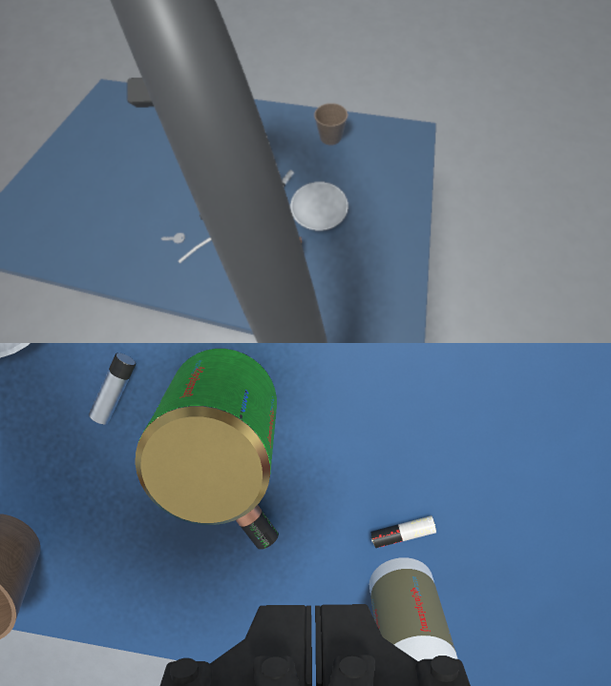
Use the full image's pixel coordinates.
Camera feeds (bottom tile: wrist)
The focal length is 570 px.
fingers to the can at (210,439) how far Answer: 201 millimeters
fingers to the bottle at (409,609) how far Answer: 324 millimeters
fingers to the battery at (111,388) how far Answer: 318 millimeters
